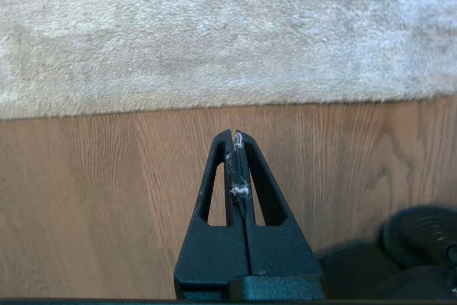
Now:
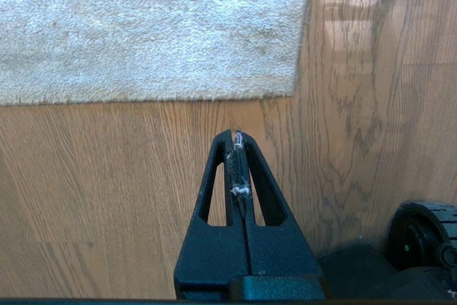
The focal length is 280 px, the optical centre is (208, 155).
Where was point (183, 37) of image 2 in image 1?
[358, 38]
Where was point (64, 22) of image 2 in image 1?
[235, 25]
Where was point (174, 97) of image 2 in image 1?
[340, 99]
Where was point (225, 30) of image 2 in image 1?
[408, 29]
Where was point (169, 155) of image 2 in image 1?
[314, 157]
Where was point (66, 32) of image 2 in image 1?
[236, 35]
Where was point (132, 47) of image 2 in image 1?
[301, 49]
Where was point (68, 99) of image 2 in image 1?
[223, 103]
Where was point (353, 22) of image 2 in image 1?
out of view
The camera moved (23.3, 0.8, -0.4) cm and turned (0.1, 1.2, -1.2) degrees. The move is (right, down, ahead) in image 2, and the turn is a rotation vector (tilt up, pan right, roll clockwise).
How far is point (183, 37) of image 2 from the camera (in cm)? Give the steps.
In image 1: (358, 38)
Lens distortion: small
Corrected for the turn = (358, 38) rotated by (-0.1, -1.2, 1.2) degrees = (353, 43)
Shift in x = 353 − 183 = 170 px
Pixels from centre = 353 − 208 = 145 px
Depth = (focal length × move right − pixels from centre × move ahead) ÷ shift = (280 × 23.3 − 145 × (-0.4)) ÷ 170 = (6524 − (-58)) ÷ 170 = 6582 ÷ 170 = 38.7 cm
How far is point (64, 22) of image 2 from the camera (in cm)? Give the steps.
In image 1: (235, 25)
Lens distortion: small
Corrected for the turn = (235, 25) rotated by (-0.1, -1.2, 1.2) degrees = (232, 26)
Shift in x = 232 − 64 = 168 px
Pixels from centre = 232 − 208 = 24 px
Depth = (focal length × move right − pixels from centre × move ahead) ÷ shift = (280 × 23.3 − 24 × (-0.4)) ÷ 168 = (6524 − (-9.6)) ÷ 168 = 6533.6 ÷ 168 = 38.9 cm
